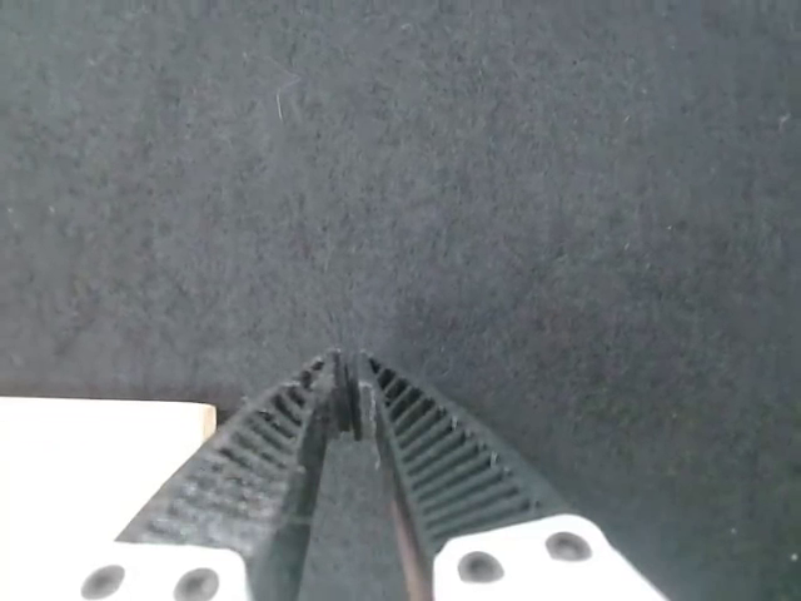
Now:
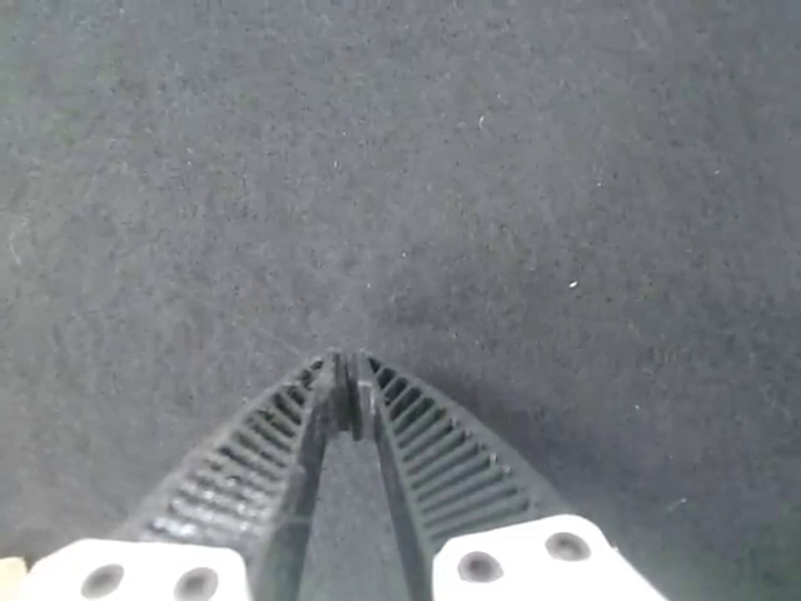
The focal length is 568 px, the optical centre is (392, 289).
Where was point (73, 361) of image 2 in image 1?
[309, 232]
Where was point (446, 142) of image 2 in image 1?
[743, 131]
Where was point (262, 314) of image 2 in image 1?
[511, 244]
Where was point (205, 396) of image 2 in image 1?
[433, 305]
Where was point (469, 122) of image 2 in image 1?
[771, 119]
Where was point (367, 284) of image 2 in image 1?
[625, 246]
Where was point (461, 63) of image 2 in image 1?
[778, 60]
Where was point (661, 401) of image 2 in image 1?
out of view
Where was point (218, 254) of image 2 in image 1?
[484, 172]
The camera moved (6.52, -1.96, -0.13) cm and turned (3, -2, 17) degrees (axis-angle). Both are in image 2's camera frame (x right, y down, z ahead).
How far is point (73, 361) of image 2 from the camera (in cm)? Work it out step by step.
Same point in image 1: (309, 232)
Lens distortion: small
Corrected for the turn = (309, 232) rotated by (-3, 2, -17) degrees = (321, 285)
Parallax in x = 321 - 73 = 248 px
Pixels from centre = 321 - 392 = -71 px
Depth = (focal length × move right - pixels from centre × move ahead) / parallax = (568 × 6.52 - (-71) × (-0.13)) / 248 = (3703.36 - 9.23) / 248 = 3694.13 / 248 = 14.9 cm
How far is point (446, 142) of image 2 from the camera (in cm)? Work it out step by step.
Same point in image 1: (743, 131)
Lens distortion: small
Corrected for the turn = (743, 131) rotated by (-3, 2, -17) degrees = (706, 61)
Parallax in x = 706 - 446 = 260 px
Pixels from centre = 706 - 392 = 314 px
Depth = (focal length × move right - pixels from centre × move ahead) / parallax = (568 × 6.52 - 314 × (-0.13)) / 260 = (3703.36 - (-40.82)) / 260 = 3744.18 / 260 = 14.4 cm
